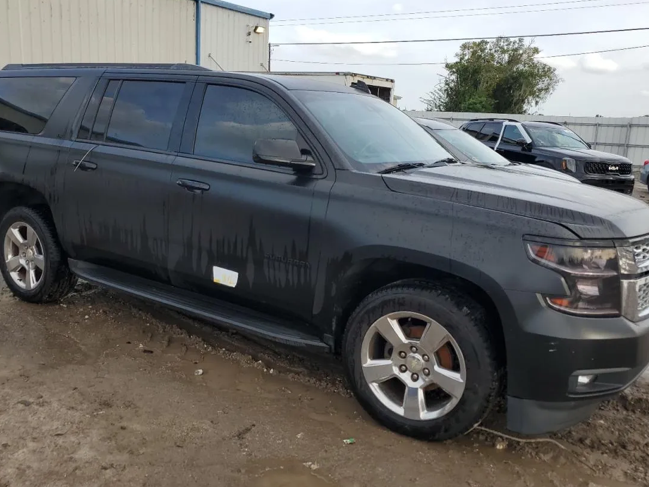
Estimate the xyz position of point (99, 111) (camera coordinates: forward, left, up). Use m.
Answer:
(4.40, 1.69, 0.99)

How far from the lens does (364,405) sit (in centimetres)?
327

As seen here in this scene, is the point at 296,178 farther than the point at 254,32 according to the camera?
No

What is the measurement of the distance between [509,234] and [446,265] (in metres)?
0.34

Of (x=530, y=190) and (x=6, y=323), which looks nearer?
(x=530, y=190)

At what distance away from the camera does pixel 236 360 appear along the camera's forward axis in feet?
13.5

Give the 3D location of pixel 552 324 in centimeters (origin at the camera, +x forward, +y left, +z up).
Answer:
(270, -103, -37)

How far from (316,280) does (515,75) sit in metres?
44.9

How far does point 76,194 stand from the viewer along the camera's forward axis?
438 cm

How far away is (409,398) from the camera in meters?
3.11

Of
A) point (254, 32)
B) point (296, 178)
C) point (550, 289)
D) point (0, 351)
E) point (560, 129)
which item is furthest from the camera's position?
point (254, 32)

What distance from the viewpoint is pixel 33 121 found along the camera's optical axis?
475 cm

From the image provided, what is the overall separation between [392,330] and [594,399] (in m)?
1.00

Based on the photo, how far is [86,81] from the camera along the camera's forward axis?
452 centimetres

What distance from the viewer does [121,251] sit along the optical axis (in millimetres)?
4199

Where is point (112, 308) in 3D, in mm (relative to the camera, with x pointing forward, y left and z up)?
(5061, 1825, -557)

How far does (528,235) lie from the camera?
9.03 ft

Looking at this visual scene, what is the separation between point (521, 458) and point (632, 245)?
3.96 ft

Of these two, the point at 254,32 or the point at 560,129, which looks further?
the point at 254,32

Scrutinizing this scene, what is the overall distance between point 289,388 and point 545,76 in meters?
46.6

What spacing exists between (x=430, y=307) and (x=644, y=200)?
46.9 ft

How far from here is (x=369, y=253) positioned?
10.3 ft

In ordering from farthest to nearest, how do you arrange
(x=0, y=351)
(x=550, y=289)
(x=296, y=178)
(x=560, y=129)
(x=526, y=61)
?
(x=526, y=61) > (x=560, y=129) > (x=0, y=351) > (x=296, y=178) > (x=550, y=289)
